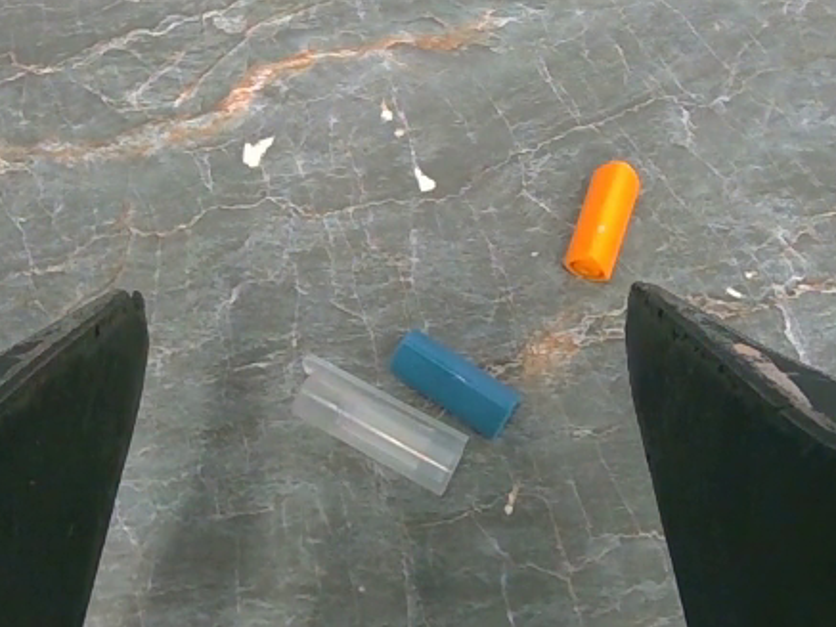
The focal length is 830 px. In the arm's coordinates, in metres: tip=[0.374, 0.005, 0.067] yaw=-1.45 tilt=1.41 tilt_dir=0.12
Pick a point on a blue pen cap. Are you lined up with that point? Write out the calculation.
Blue pen cap: pixel (440, 375)
Going straight down, the gripper lands at: (389, 392)
Error right in the picture ≈ 0.012 m
Error up in the picture ≈ 0.004 m
Picture right, in the arm's axes = (cos(yaw), sin(yaw)) = (cos(-1.45), sin(-1.45)) = (0.121, -0.993)
Picture up, in the arm's axes = (-sin(yaw), cos(yaw)) = (0.993, 0.121)
Move = error right × picture right + error up × picture up = 0.012 × (0.121, -0.993) + 0.004 × (0.993, 0.121) = (0.005, -0.011) m
Goal = tip + move = (0.374, 0.005) + (0.005, -0.011) = (0.379, -0.006) m
Distance to move = √(0.005² + (-0.011)²) = 0.012 m
Lined up (within 0.02 m)? 0.012 < 0.02, so yes
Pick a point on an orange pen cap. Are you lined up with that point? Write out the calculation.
Orange pen cap: pixel (611, 197)
Going straight down, the gripper lands at: (389, 392)
Error right in the picture ≈ 0.057 m
Error up in the picture ≈ 0.049 m
Picture right, in the arm's axes = (cos(yaw), sin(yaw)) = (cos(-1.45), sin(-1.45)) = (0.121, -0.993)
Picture up, in the arm's axes = (-sin(yaw), cos(yaw)) = (0.993, 0.121)
Move = error right × picture right + error up × picture up = 0.057 × (0.121, -0.993) + 0.049 × (0.993, 0.121) = (0.056, -0.051) m
Goal = tip + move = (0.374, 0.005) + (0.056, -0.051) = (0.430, -0.046) m
Distance to move = √(0.056² + (-0.051)²) = 0.076 m
Lined up (within 0.02 m)? 0.076 ≥ 0.02, so no
